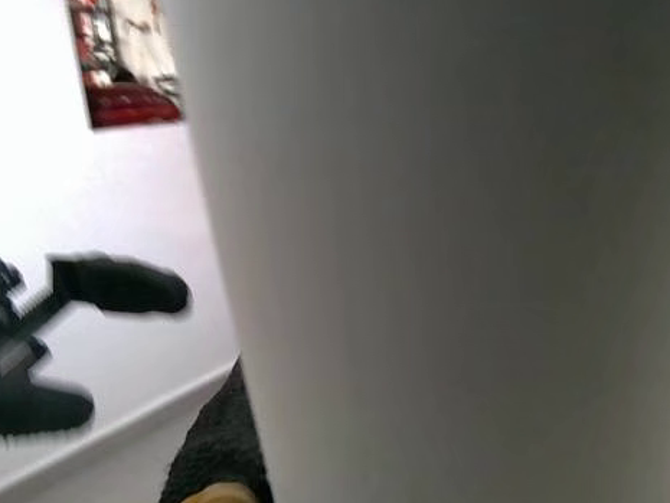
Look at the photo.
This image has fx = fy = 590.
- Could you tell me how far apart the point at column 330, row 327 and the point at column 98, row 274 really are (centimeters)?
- 24.8 cm
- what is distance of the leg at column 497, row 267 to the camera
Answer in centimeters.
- 4.5 cm
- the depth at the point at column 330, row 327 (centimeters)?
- 5.2 cm
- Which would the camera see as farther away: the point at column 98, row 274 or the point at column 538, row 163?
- the point at column 98, row 274
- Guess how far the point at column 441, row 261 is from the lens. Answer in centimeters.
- 4.6 cm
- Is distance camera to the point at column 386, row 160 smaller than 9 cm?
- yes
